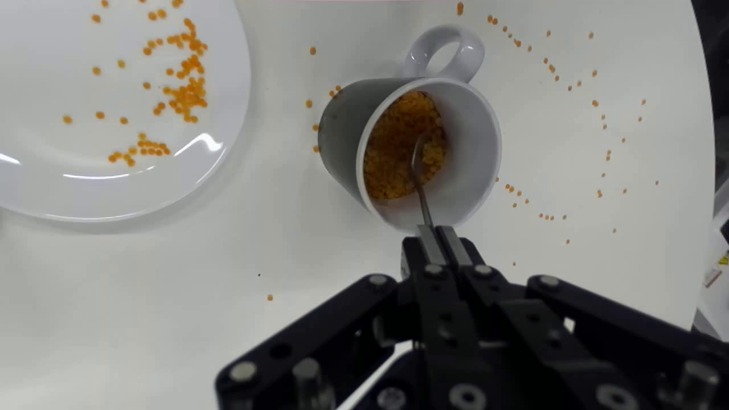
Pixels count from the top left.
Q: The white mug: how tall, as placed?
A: 10.1 centimetres.
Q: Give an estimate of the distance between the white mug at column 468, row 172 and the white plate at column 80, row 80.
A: 23.7 centimetres.
